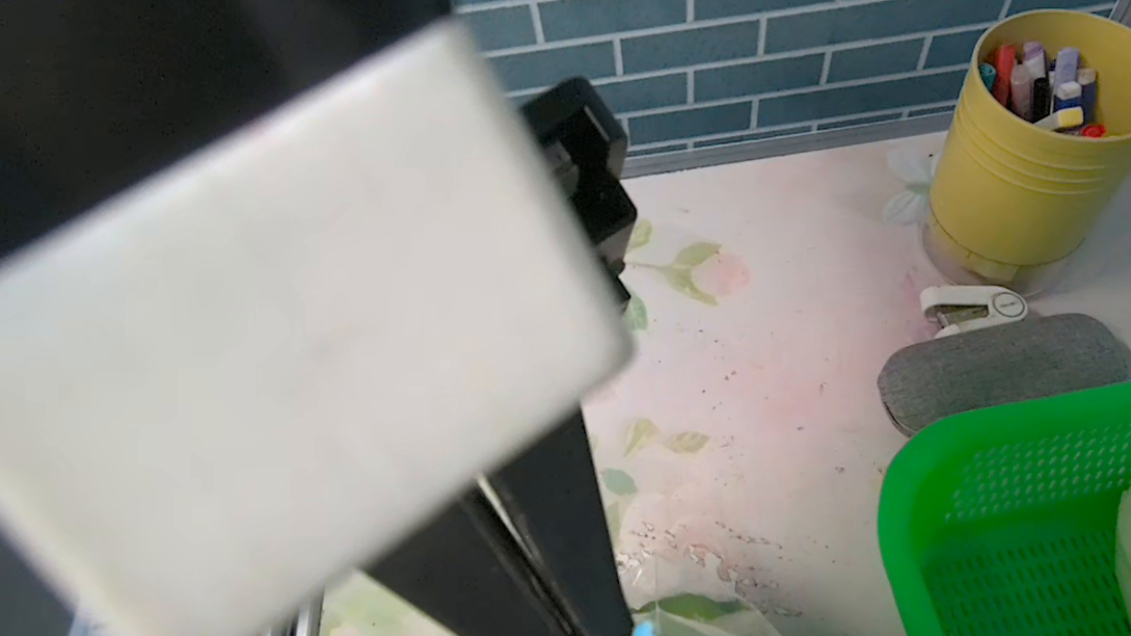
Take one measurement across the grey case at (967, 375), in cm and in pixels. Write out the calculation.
Real span ≈ 17.0 cm
Opposite edges: (881, 397), (1118, 338)
Apparent span = sqrt((1118 - 881)^2 + (397 - 338)^2) = 244 px
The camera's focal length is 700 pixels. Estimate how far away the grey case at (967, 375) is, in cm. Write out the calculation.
Distance from the camera = focal length * real span / apparent span = 700 * 17.0 / 244 = 48.8 cm
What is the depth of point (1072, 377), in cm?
46.8
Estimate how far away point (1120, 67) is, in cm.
44.5
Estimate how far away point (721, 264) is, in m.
0.567
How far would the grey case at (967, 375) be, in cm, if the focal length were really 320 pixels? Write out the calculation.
Distance from the camera = focal length * real span / apparent span = 320 * 17.0 / 244 = 22.3 cm
